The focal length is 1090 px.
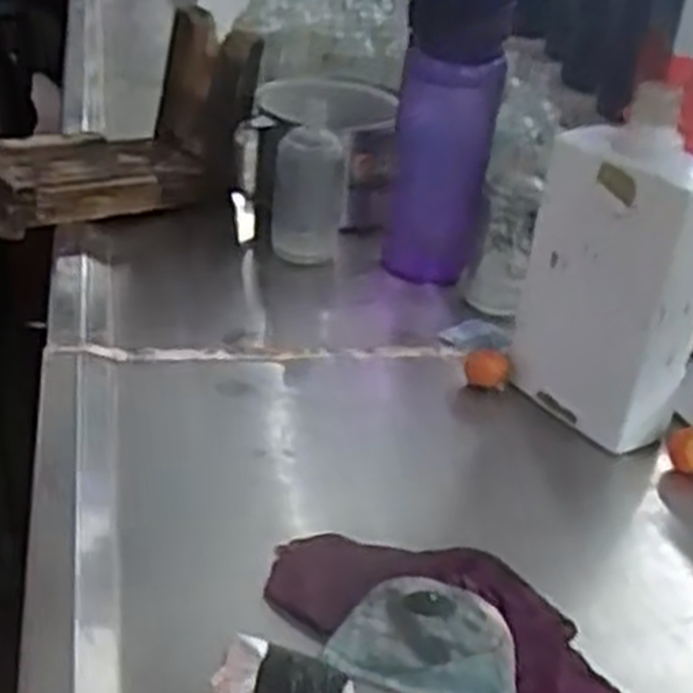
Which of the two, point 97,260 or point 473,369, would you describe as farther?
point 97,260

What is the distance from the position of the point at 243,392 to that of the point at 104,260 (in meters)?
0.24

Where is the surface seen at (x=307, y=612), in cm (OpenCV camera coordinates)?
(-1.9, 12.9, 52.1)

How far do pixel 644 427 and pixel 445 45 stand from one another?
0.30m

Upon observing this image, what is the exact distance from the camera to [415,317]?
828mm

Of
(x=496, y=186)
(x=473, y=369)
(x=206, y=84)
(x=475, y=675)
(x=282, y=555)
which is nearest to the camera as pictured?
(x=475, y=675)

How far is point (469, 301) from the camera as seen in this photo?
34.06 inches

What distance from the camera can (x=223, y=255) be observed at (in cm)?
88.4

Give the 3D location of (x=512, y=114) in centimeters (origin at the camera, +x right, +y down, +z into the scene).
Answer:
(13.9, -19.4, 94.4)

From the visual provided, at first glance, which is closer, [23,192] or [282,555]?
[282,555]

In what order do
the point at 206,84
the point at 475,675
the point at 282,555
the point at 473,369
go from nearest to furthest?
the point at 475,675 → the point at 282,555 → the point at 473,369 → the point at 206,84

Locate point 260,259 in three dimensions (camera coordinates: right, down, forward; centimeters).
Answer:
(-7.2, -7.3, 92.2)

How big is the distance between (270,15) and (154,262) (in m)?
0.39

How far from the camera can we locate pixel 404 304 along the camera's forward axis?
860 millimetres

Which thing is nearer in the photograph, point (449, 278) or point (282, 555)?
point (282, 555)

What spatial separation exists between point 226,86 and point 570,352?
16.77 inches

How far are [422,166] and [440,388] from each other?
0.22 m

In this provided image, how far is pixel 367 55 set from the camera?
1.11m

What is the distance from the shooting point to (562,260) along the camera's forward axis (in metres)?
0.68

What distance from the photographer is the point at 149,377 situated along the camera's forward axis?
724 millimetres

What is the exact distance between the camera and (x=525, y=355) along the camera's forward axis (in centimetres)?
72.7

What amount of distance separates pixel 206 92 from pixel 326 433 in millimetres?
437

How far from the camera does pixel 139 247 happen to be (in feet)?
2.94
